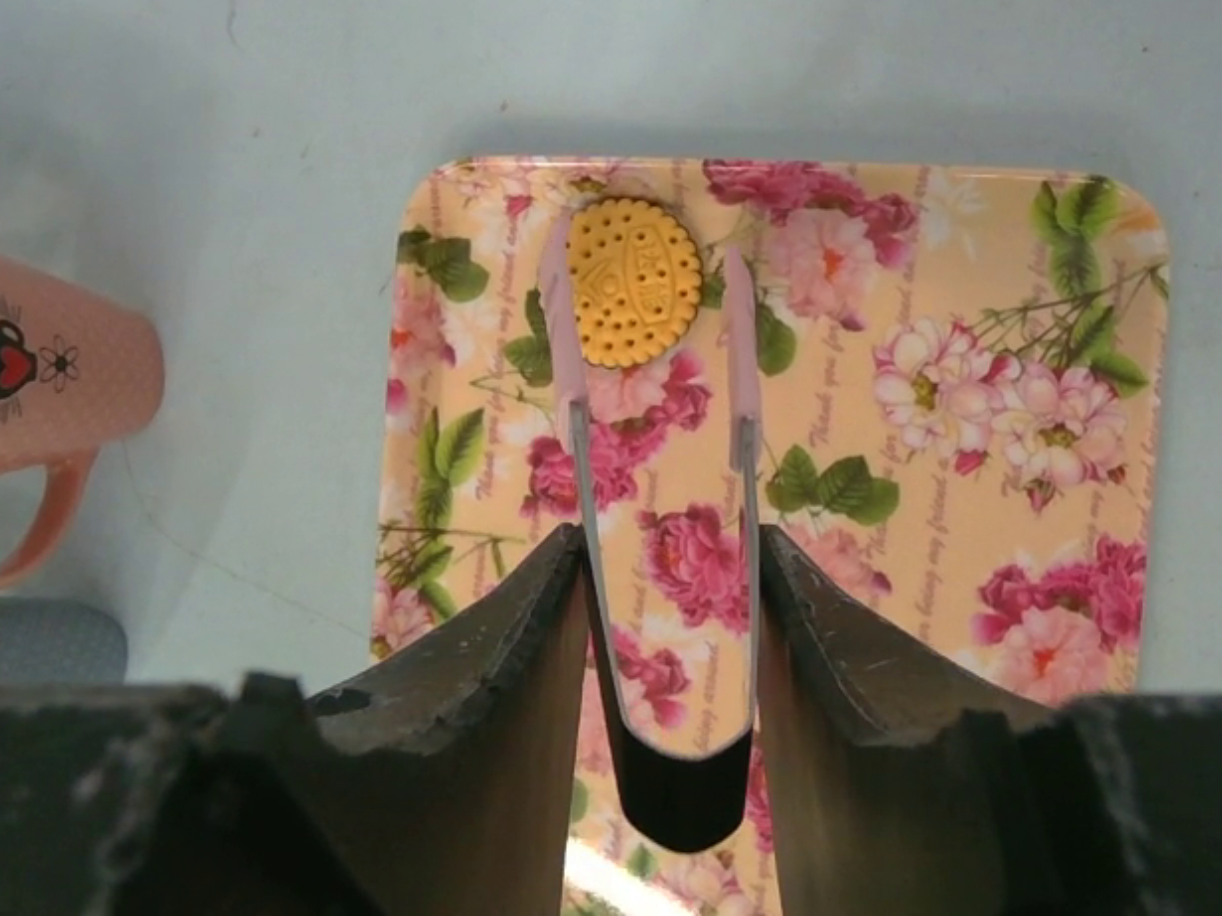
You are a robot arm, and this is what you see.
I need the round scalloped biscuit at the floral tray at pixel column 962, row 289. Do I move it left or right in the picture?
right

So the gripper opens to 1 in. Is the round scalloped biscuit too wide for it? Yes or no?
yes

